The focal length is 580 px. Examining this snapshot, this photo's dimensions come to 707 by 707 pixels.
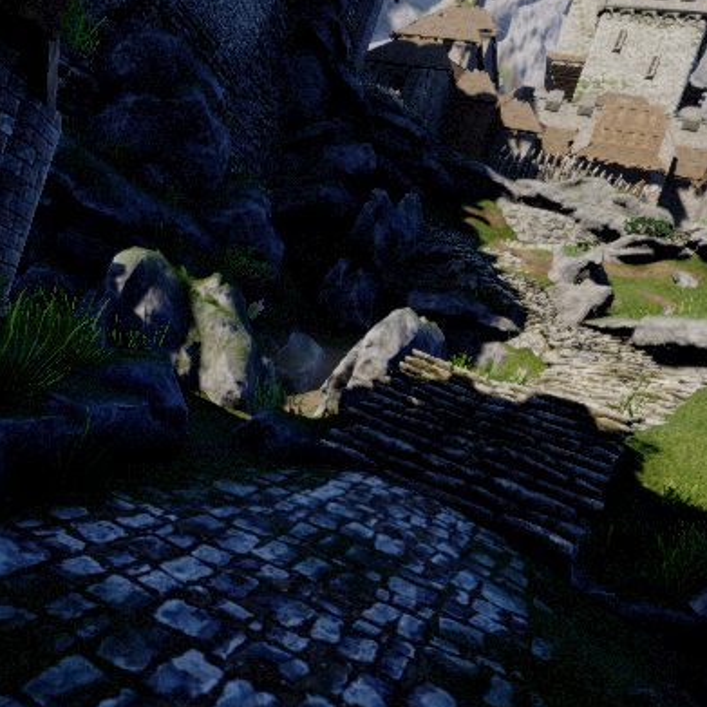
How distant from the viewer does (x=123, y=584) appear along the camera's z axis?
10.8 ft

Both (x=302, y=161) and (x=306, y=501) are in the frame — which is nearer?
(x=306, y=501)

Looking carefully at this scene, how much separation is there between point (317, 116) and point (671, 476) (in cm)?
2492

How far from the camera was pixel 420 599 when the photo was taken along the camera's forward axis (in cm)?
438

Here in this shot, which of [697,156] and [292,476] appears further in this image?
[697,156]

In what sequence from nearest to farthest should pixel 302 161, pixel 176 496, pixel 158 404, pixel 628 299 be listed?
pixel 176 496, pixel 158 404, pixel 628 299, pixel 302 161

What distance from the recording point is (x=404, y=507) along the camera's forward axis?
648cm

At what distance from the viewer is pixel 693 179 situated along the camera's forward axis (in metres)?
43.6

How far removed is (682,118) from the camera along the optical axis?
2219 inches

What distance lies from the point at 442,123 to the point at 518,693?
44211 mm

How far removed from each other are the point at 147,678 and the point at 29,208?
602 centimetres

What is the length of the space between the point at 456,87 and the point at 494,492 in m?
41.8

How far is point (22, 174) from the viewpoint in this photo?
6.44 metres

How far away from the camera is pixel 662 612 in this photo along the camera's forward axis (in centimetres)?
629

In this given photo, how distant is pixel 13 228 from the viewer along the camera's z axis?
6562mm

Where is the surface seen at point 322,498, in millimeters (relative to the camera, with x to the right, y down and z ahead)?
(-348, 1572, 6094)

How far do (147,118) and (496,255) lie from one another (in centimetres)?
1634

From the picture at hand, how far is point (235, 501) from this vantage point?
5354 mm

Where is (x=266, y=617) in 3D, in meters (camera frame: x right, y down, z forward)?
(-0.55, 1.67, 3.48)

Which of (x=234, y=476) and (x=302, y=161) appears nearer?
(x=234, y=476)

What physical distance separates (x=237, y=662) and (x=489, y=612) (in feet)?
7.72

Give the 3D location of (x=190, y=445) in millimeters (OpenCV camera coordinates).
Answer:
(-2066, 1177, 7080)

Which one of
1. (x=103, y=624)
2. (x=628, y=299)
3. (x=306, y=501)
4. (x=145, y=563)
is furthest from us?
(x=628, y=299)
